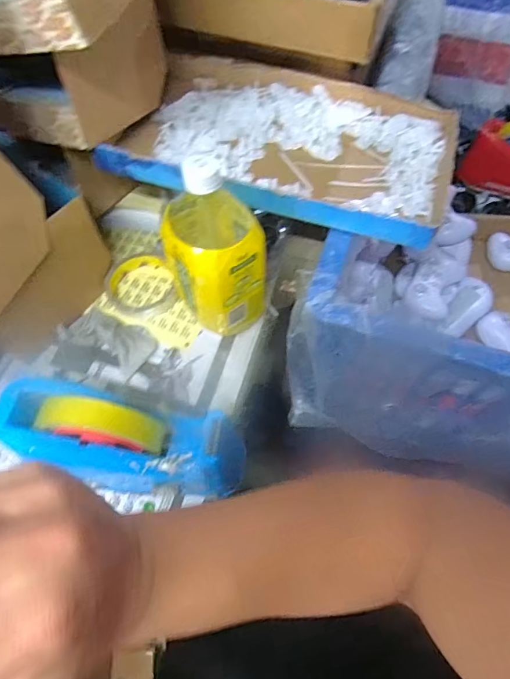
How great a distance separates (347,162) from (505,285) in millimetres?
448

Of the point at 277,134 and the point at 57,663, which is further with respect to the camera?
the point at 277,134

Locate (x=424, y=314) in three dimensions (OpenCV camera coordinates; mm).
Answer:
(271, -41, 669)

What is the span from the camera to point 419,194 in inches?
17.65

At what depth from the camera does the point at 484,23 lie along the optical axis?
811 mm

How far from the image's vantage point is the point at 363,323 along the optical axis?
384 millimetres

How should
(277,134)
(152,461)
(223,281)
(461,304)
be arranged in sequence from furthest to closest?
(461,304) → (277,134) → (223,281) → (152,461)

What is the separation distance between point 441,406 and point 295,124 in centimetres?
37.3

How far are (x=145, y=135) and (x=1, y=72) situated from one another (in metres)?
0.173

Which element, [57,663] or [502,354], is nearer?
[57,663]

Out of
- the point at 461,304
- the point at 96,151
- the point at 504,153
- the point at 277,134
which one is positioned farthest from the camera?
the point at 504,153

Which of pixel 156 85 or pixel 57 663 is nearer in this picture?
pixel 57 663

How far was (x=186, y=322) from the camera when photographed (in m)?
0.500

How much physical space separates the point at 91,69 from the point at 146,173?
10.4 centimetres

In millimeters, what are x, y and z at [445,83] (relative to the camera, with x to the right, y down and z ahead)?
(405, -546, 897)

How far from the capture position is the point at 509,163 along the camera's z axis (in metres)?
0.800

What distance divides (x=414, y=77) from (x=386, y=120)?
0.152 metres

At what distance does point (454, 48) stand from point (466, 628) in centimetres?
101.6

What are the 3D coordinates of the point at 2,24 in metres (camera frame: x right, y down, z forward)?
(-0.207, -0.258, 0.348)

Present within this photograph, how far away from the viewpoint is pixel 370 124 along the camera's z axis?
1.652 ft

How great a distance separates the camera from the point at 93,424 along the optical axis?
33.3cm

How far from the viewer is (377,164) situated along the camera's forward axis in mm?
478

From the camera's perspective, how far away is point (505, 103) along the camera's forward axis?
89.6cm
